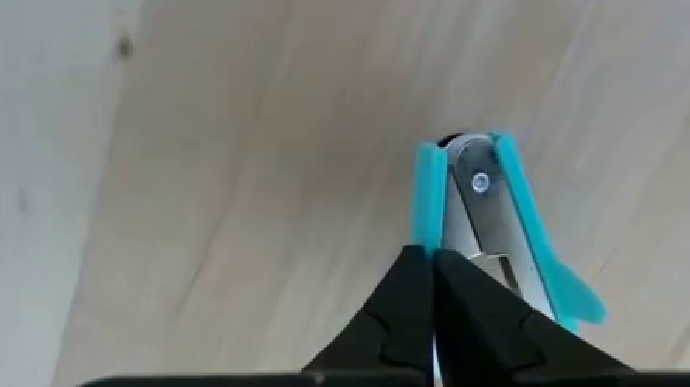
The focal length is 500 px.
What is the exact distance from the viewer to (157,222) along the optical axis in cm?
12.2

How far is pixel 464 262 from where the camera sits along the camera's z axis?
0.311ft

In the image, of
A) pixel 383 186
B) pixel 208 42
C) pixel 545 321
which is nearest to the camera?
pixel 545 321

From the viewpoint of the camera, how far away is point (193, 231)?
12.5 cm

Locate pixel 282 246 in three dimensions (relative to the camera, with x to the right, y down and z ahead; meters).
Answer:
(-0.016, 0.014, 0.131)

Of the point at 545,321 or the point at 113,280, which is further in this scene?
the point at 113,280

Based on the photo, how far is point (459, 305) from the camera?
7.9cm

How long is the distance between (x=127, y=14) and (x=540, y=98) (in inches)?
3.85

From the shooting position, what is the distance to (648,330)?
17.3cm

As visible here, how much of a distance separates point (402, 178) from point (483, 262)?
31 millimetres

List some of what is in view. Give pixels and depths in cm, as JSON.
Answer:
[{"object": "small teal staple remover", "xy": [490, 225], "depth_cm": 11.2}]

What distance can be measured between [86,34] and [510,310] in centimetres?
9.5

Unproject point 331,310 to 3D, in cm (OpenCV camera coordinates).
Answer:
(-0.4, 3.3, 14.3)

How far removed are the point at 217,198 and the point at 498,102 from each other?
7.3 centimetres

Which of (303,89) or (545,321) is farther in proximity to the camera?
(303,89)

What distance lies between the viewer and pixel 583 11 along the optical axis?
11.8 cm

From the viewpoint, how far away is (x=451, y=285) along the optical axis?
0.276 ft

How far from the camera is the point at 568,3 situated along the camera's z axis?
11.7 cm
